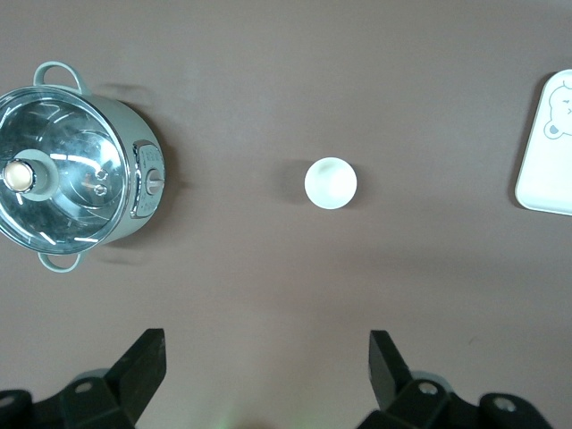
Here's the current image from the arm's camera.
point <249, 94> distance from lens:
0.579 metres
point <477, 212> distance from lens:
0.586 metres
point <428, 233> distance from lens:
0.598 metres
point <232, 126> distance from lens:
0.591 metres
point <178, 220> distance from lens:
0.628 metres
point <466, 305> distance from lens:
0.615 metres
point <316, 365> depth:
0.657 metres
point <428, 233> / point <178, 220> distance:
0.444 metres
